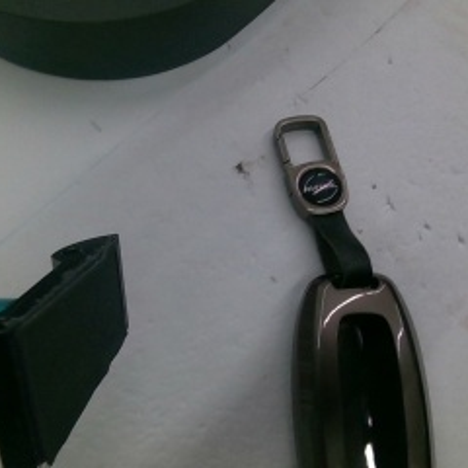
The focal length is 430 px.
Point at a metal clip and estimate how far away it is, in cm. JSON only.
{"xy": [318, 190], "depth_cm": 15.2}
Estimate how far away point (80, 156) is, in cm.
15.7
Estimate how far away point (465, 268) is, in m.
0.159
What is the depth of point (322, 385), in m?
0.124
